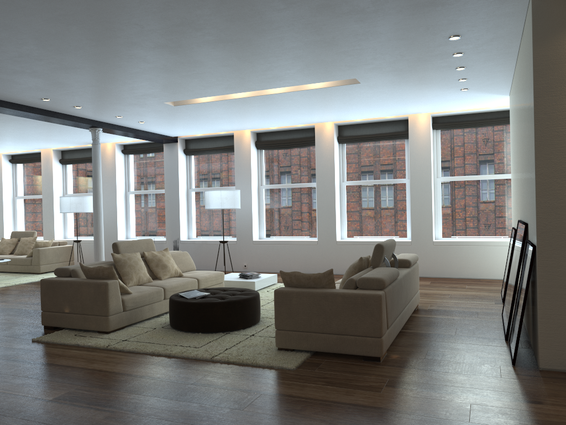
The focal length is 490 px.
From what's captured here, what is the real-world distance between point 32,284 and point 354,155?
6.79 meters

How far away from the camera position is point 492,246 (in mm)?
8630

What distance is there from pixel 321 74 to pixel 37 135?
704cm

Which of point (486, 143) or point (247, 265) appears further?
point (247, 265)

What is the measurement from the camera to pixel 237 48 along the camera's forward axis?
5.08 metres

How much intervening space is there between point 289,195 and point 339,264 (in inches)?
73.4

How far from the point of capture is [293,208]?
34.2 feet

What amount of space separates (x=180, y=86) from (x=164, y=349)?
138 inches

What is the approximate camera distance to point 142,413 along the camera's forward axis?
128 inches

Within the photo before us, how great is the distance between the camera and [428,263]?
29.7ft

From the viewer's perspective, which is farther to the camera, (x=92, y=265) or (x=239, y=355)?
(x=92, y=265)

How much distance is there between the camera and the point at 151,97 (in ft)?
23.3

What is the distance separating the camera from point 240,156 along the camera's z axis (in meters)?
10.5

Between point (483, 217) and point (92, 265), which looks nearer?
point (92, 265)

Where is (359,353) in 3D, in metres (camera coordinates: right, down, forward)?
(0.66, 1.22, 4.24)

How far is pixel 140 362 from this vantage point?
434 centimetres

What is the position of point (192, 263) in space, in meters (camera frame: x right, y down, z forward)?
(-1.44, 0.81, 7.82)

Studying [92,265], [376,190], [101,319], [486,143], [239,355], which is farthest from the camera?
[376,190]

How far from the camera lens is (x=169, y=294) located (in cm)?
631

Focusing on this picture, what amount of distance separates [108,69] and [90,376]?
3460 millimetres

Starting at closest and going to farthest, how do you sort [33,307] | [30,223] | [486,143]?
[33,307]
[486,143]
[30,223]

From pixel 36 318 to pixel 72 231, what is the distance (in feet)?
22.8

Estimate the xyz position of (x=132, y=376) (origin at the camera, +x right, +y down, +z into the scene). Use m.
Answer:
(-1.22, 1.33, 3.98)
